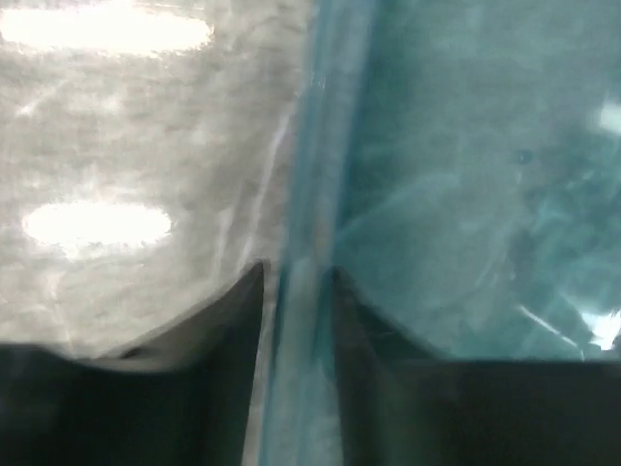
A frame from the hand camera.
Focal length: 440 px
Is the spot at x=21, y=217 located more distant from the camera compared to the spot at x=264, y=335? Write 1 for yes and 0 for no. 0
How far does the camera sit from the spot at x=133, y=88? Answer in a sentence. The camera is 17.4 cm from the spot at x=133, y=88.
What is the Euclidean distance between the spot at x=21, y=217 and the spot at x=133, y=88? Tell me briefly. Around 7.3 cm, point to point.
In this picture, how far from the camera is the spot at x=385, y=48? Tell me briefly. 18.6 cm from the camera.
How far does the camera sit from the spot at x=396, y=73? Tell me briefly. Estimated at 19.1 cm.
